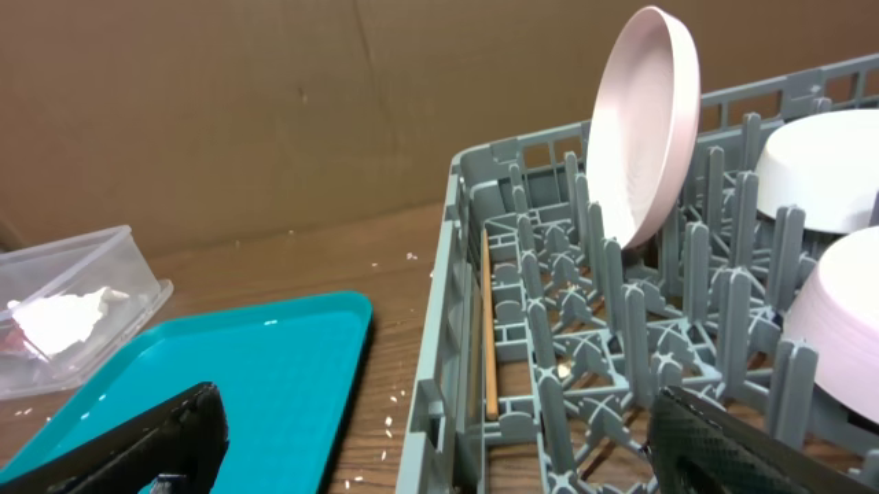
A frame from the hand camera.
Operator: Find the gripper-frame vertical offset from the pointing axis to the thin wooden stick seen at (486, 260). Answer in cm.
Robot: down by 12.2 cm
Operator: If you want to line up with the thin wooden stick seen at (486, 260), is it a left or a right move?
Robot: right
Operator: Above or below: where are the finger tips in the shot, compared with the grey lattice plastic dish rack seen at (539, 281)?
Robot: below
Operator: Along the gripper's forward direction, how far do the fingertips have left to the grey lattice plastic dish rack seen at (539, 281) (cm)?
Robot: approx. 24.7 cm
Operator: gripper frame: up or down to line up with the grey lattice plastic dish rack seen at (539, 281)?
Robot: down
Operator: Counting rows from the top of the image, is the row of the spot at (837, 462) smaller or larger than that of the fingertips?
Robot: larger
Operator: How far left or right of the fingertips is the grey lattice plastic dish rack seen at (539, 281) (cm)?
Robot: right by 8.2 cm
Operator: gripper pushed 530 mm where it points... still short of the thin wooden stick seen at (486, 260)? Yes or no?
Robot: no
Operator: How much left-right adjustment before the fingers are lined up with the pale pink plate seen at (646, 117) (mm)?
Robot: right by 166 mm
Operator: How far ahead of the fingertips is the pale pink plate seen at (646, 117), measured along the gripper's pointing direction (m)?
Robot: approx. 0.294 m
